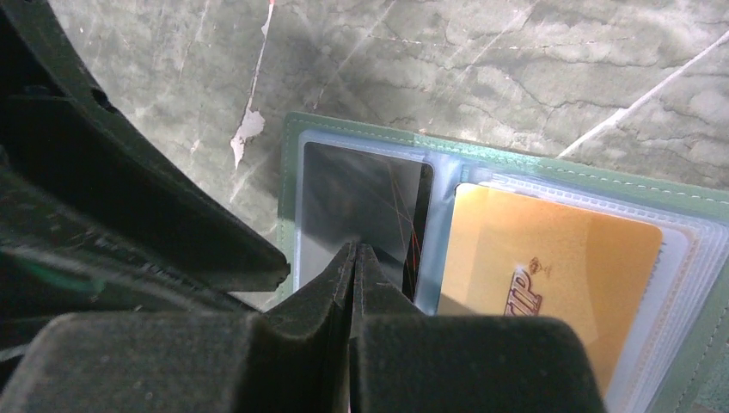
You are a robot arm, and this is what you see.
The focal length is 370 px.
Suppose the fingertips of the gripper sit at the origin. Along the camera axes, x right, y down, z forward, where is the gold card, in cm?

(6.2, -0.1, -3.0)

